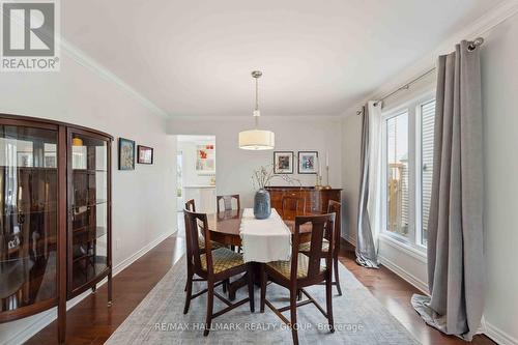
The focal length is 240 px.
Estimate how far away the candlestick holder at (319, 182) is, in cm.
487.9
